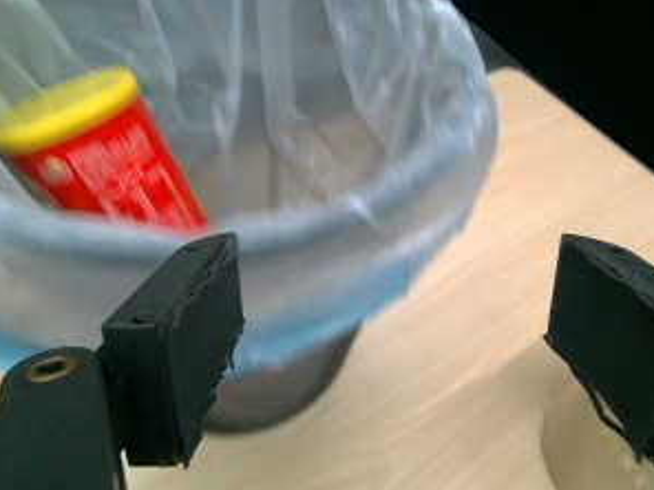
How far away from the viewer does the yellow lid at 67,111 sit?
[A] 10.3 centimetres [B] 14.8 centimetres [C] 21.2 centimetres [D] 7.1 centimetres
C
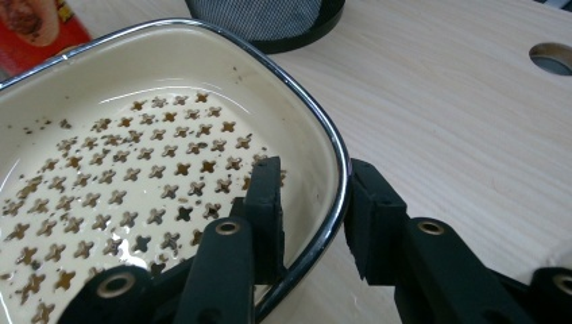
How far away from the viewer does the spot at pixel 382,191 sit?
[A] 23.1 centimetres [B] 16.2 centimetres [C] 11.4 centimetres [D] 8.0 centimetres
D
